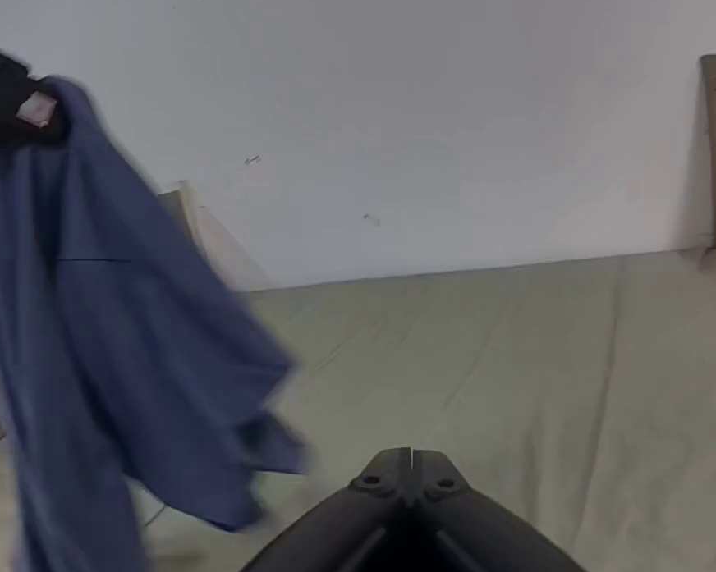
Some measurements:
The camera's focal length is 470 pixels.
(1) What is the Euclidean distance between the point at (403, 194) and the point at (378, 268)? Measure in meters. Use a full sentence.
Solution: The distance separating the point at (403, 194) and the point at (378, 268) is roughly 0.229 meters.
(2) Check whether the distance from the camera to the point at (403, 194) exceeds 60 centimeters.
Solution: Yes.
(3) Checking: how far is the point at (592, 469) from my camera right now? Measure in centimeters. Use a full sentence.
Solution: In this image, the depth of the point at (592, 469) is roughly 44.9 centimeters.
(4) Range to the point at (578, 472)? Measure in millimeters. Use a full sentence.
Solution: The point at (578, 472) lies at roughly 454 millimeters from the camera.
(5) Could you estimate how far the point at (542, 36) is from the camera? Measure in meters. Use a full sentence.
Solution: The point at (542, 36) is at a depth of 0.979 meters.
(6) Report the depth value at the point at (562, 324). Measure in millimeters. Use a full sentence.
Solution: The point at (562, 324) has a depth from the camera of 794 millimeters.
